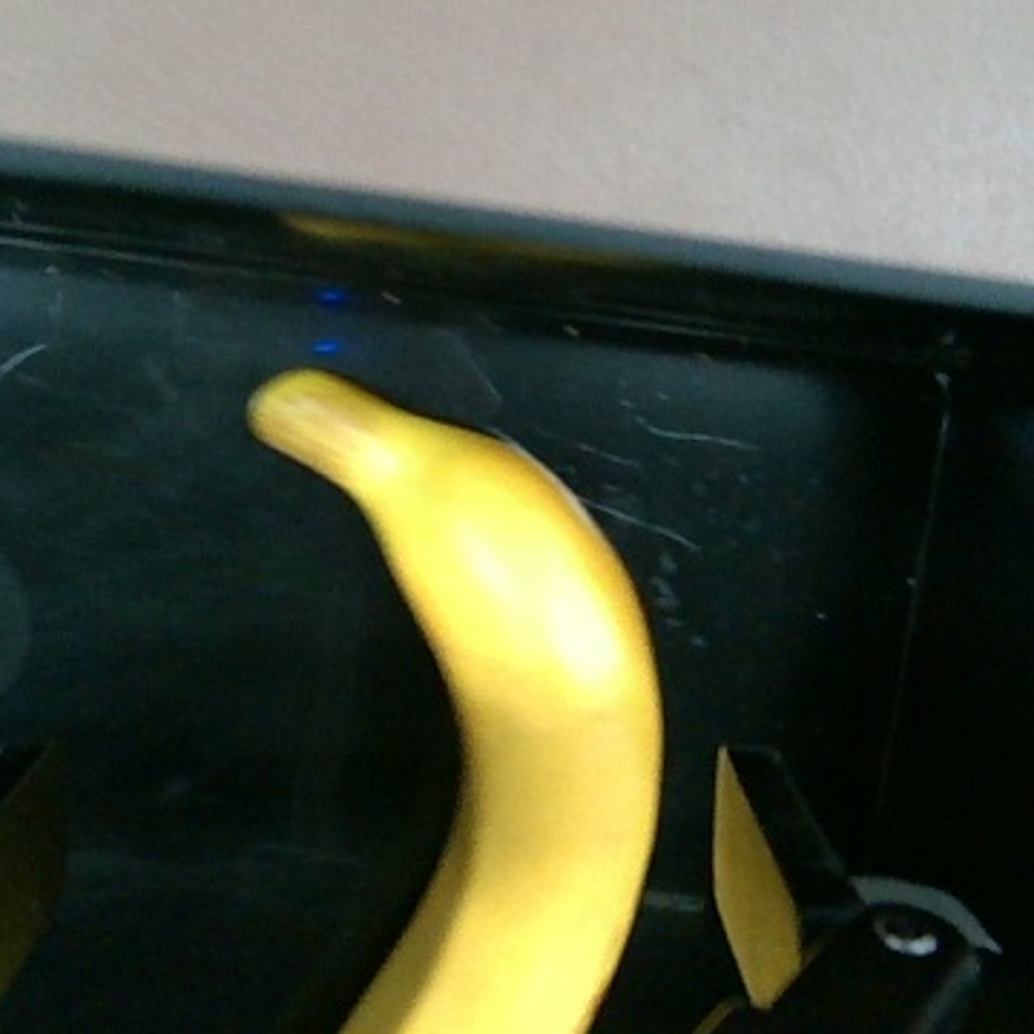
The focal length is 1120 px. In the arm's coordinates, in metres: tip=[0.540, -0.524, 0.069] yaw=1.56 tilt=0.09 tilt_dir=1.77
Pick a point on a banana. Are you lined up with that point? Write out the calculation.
Banana: at (492, 983)
Spot straight below the gripper: (382, 675)
Offset right in the image ~ 0.017 m
Offset up in the image ~ -0.045 m
Image right, in the arm's axes = (cos(yaw), sin(yaw)) = (cos(1.56), sin(1.56)) = (0.011, 1.000)
Image up, in the arm's axes = (-sin(yaw), cos(yaw)) = (-1.000, 0.011)
Move = offset right * image right + offset up * image up = 0.017 * (0.011, 1.000) + (-0.045) * (-1.000, 0.011) = (0.045, 0.017) m
Target = tip + move = (0.540, -0.524) + (0.045, 0.017) = (0.585, -0.507) m
Length of the move = sqrt(0.045**2 + 0.017**2) = 0.048 m
Lined up (within 0.02 m)? 0.048 >= 0.02, so no
